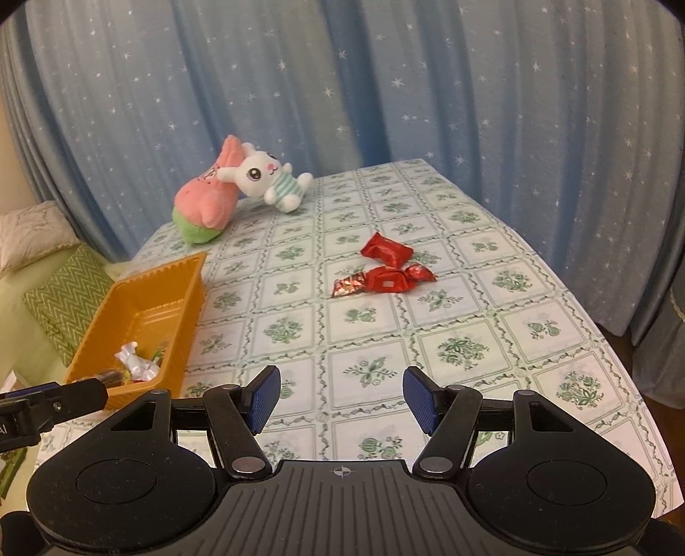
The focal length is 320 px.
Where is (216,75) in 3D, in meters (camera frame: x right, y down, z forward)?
(-0.363, -0.643, 0.718)

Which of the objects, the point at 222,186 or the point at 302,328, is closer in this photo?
the point at 302,328

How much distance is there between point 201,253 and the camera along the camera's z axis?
1.603 ft

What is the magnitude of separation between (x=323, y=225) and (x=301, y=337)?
27.1cm

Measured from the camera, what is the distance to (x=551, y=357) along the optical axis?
27.9 cm

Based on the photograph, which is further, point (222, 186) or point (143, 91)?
point (143, 91)

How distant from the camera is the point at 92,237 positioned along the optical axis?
3.872 feet

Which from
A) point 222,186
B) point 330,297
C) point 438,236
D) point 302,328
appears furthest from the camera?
point 222,186

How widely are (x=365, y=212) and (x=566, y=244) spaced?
82.7 cm

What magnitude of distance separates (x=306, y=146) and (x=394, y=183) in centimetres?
34.6

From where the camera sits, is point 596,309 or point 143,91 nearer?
point 143,91

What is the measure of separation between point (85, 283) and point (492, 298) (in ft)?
4.74

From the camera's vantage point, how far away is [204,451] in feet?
0.91

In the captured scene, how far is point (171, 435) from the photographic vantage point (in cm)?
6.4

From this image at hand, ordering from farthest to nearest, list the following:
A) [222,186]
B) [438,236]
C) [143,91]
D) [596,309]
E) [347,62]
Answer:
1. [596,309]
2. [143,91]
3. [347,62]
4. [222,186]
5. [438,236]

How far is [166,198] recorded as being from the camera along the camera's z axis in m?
1.04

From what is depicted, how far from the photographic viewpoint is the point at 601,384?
234 millimetres

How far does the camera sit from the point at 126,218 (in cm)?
117.6

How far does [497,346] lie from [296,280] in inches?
11.73

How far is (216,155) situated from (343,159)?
18.20 inches

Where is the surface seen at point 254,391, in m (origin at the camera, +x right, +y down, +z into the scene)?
(-0.028, 0.031, 0.098)

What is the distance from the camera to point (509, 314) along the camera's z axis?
0.34 metres

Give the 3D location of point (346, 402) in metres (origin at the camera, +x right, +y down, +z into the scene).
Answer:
(0.005, 0.105, 0.306)
